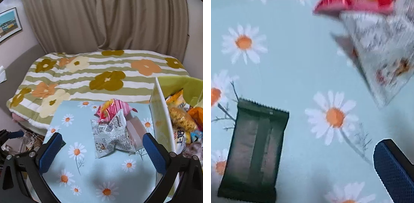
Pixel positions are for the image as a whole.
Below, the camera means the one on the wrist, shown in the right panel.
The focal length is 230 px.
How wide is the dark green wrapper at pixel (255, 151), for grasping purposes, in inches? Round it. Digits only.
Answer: 2
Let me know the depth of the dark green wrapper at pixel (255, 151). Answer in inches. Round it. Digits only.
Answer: 8
